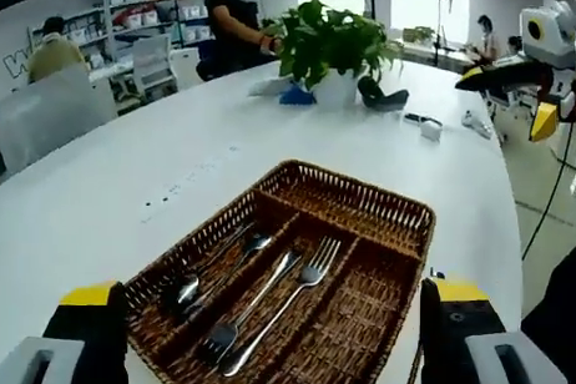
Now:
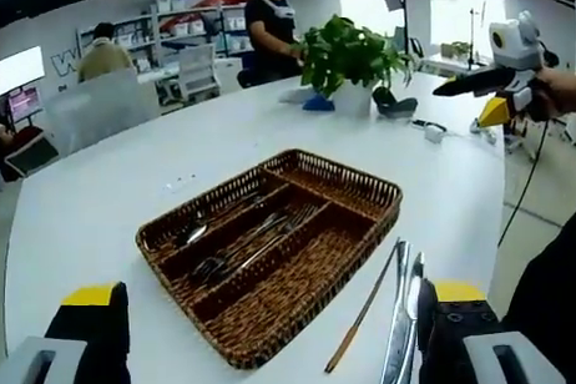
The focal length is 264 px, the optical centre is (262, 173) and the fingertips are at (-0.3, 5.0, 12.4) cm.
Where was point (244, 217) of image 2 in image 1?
[251, 269]
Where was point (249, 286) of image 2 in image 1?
[276, 363]
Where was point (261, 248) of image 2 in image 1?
[279, 309]
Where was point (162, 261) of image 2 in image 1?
[154, 350]
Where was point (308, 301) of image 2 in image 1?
[356, 373]
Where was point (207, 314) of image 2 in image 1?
out of view
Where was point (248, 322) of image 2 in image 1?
out of view
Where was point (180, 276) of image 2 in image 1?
[181, 356]
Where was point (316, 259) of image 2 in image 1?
[350, 314]
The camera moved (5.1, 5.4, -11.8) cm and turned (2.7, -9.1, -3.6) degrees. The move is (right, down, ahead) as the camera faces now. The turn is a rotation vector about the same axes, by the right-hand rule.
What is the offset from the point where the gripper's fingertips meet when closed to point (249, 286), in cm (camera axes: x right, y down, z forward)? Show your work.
In image 1: (276, 363)
Lens distortion: too large to triangulate
Depth by eye ≈ 30.7 cm
Right of the camera ≈ -1.6 cm
Down from the camera ≈ 14.1 cm
From the fingertips = (right, down, depth) − fingertips = (-1.6, 14.1, 30.7) − (-0.3, 5.0, 12.4) = (-1.3, 9.1, 18.3) cm
Between the fingers? no
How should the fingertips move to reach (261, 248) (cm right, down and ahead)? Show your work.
In image 1: (279, 309)
Lens distortion: too large to triangulate
Depth by eye ≈ 36.7 cm
Right of the camera ≈ -0.2 cm
Down from the camera ≈ 10.8 cm
From the fingertips = (right, down, depth) − fingertips = (-0.2, 10.8, 36.7) − (-0.3, 5.0, 12.4) = (0.1, 5.8, 24.3) cm
Between the fingers? no
